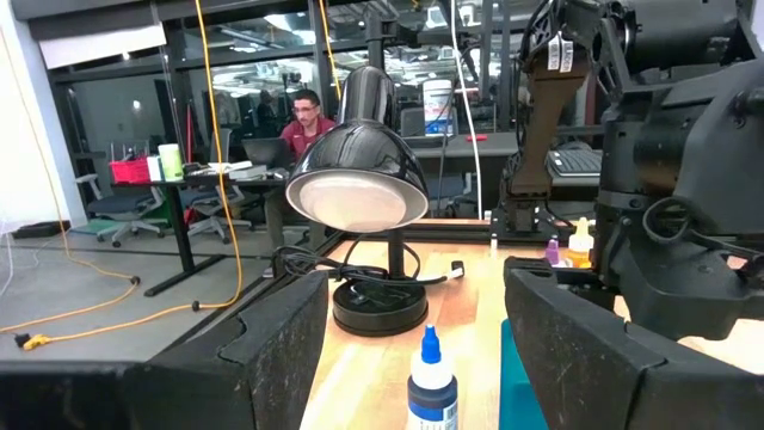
### Left or right of the claw is the blue-tipped bottle at 432,381? Answer in a sentence.
I'd say right.

### Along the direction of approach, how far does the blue-tipped bottle at 432,381 lie ahead of the tips, in cm? Tell me briefly.
Around 10.7 centimeters forward.

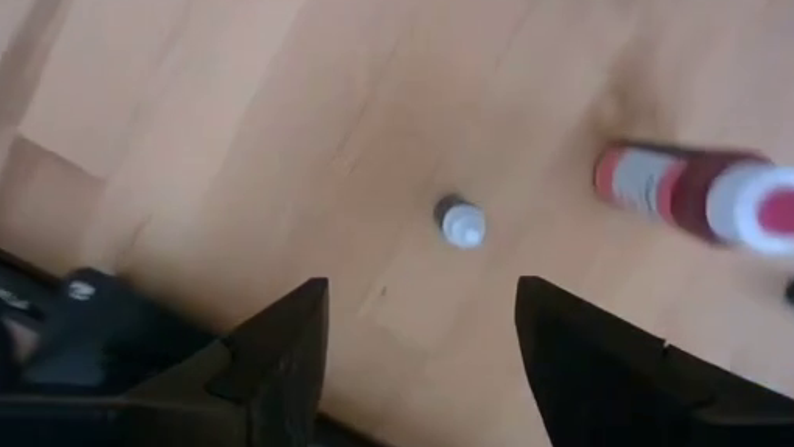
### Left or right of the claw is the tiny capped bottle at 460,220? Answer in a sentence.
I'd say right.

### Along the direction of approach, how far does the red-topped bottle at 713,195 lie ahead of the tips, in cm? Tell me briefly.
Around 6.3 centimeters forward.

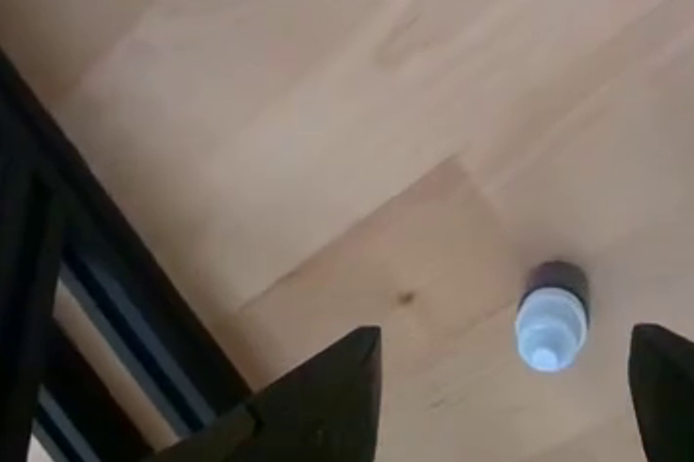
### Left or right of the claw is the small bottle at 550,318? Answer in a sentence.
I'd say right.

### Along the direction of approach, how far does the small bottle at 550,318 lie ahead of the tips, in cm? Tell me briefly.
Around 4.9 centimeters forward.

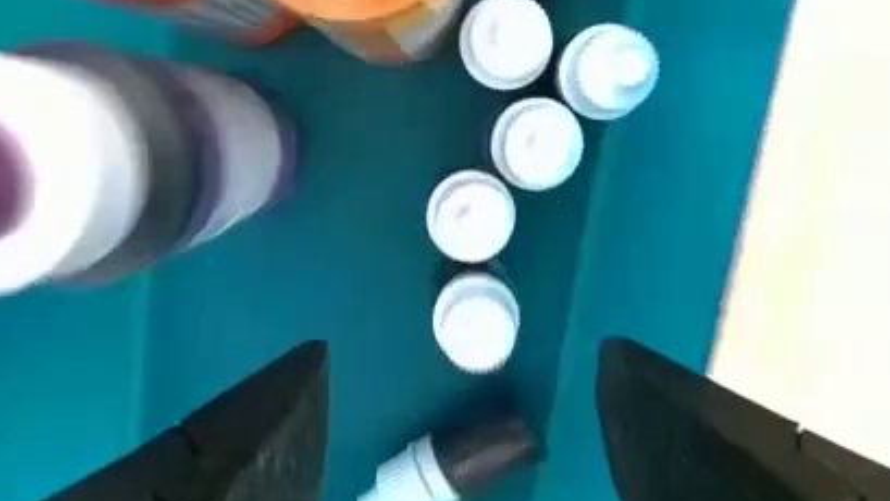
### Along the direction of approach, how far does the small dark bottle at 447,469 lie ahead of the tips, in cm? Tell me briefly.
Around 4.5 centimeters forward.

